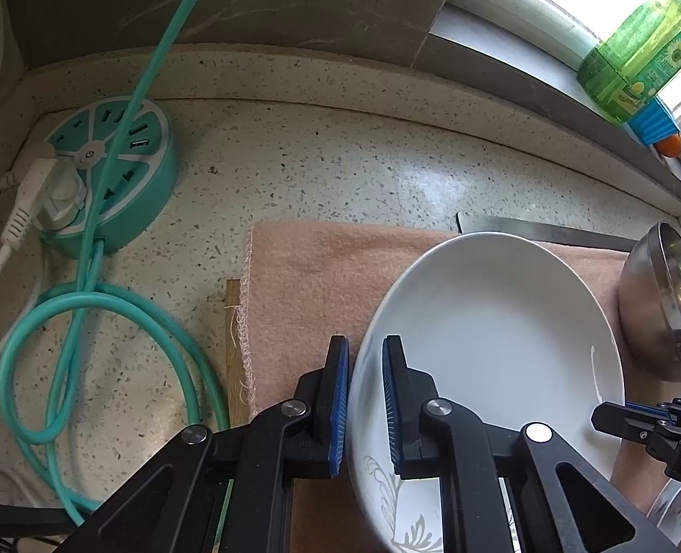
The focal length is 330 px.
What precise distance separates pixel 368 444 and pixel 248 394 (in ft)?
0.161

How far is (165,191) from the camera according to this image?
0.176 metres

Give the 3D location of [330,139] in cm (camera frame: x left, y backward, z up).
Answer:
(0.9, -23.2, 10.4)

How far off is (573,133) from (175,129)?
1.309 feet

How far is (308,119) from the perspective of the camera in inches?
9.24

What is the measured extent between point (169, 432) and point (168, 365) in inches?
1.40

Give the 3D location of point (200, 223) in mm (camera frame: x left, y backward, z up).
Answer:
(86, -183, 31)

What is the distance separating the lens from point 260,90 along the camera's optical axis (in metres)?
0.221

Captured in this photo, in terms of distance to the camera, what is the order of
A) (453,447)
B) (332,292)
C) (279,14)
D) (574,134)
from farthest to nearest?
1. (574,134)
2. (279,14)
3. (332,292)
4. (453,447)

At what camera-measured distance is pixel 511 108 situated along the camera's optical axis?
0.803ft

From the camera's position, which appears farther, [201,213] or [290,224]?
[201,213]

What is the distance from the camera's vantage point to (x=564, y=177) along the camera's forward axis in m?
0.308

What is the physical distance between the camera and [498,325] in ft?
0.524

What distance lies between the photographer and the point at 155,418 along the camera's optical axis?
0.451 feet

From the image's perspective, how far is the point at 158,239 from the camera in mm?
172

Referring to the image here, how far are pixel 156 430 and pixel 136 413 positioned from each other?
1.4 centimetres

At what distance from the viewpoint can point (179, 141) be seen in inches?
7.87

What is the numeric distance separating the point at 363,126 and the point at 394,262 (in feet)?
0.471

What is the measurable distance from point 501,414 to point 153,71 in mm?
243

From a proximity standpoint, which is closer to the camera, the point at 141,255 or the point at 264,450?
the point at 264,450

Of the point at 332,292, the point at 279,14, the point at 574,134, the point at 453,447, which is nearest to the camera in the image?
the point at 453,447

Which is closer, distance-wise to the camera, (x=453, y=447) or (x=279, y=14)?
(x=453, y=447)

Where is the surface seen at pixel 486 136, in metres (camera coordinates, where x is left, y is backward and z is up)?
(-0.145, -0.279, 0.140)
